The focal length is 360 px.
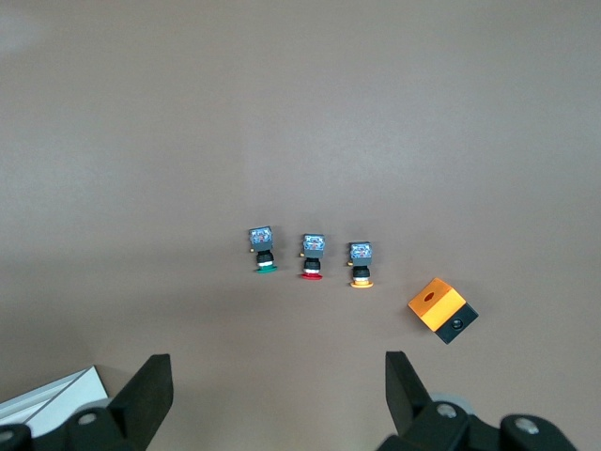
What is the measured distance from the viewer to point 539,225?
0.644m

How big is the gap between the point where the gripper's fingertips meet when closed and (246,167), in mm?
504

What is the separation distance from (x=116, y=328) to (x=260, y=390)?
0.290 meters

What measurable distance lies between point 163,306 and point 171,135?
1.006ft

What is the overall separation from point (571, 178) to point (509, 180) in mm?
110

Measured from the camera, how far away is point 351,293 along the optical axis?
2.164 ft

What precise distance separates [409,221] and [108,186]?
536mm

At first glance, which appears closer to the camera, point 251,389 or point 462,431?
point 462,431

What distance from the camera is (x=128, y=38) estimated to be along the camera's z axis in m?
0.608

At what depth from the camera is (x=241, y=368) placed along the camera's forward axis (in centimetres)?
67.6

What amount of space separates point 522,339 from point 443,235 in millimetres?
251

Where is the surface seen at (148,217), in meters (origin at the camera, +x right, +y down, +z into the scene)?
(-0.273, -0.017, 0.644)

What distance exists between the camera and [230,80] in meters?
0.616

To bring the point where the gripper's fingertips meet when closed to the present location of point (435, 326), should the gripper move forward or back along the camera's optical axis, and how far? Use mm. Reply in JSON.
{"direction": "forward", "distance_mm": 423}

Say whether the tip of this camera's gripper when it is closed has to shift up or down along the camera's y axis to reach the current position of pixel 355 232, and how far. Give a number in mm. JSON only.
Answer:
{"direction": "up", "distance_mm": 50}

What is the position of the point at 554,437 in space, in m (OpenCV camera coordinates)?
(0.064, 0.053, 0.092)

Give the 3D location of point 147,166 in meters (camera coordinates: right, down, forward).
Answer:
(-0.271, -0.105, 0.633)

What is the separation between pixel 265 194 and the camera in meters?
0.639

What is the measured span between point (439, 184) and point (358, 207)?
5.85 inches

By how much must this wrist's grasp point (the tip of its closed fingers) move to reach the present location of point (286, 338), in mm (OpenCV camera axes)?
(-18, 146, 505)

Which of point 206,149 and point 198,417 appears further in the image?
point 198,417

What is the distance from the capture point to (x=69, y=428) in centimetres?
10.2

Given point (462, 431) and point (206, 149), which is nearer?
point (462, 431)

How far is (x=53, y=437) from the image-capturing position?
0.342 feet

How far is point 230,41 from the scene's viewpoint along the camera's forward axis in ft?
1.996
